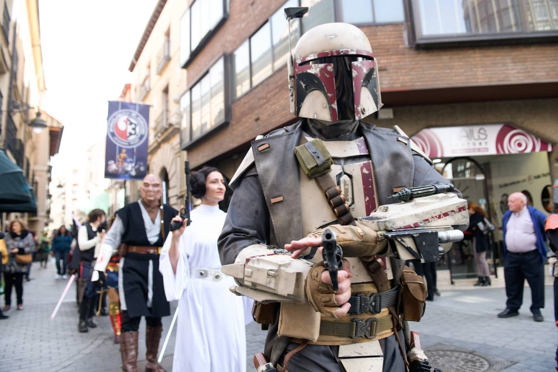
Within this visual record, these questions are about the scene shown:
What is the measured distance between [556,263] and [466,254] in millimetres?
6317

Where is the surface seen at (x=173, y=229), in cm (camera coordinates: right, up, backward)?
(-101, -41, -383)

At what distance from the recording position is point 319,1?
30.6 ft

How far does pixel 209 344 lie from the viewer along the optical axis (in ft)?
11.4

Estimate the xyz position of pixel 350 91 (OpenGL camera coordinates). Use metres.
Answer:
(0.32, 0.43, -1.81)

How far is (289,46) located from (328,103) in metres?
0.45

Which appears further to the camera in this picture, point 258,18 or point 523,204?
point 258,18

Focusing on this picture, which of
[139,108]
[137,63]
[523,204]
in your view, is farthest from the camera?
[137,63]

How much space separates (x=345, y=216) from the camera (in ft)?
5.28

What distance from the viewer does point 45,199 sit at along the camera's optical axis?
1161 inches

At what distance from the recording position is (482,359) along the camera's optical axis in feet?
14.7

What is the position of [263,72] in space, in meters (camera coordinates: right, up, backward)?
(-0.46, 3.29, -11.54)

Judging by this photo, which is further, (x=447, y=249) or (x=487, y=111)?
(x=487, y=111)

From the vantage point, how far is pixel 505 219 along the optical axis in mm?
6734

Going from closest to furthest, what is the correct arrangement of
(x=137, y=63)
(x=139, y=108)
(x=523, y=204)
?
(x=523, y=204), (x=139, y=108), (x=137, y=63)

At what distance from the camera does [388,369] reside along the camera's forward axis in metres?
1.64

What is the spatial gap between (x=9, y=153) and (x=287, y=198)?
1563 centimetres

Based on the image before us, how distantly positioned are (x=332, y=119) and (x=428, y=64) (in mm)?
7732

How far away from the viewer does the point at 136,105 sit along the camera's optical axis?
13.2 meters

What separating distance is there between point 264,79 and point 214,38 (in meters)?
4.72

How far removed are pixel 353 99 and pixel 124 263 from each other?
11.8 ft

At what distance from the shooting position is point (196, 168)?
16250 mm

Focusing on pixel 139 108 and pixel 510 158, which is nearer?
pixel 510 158
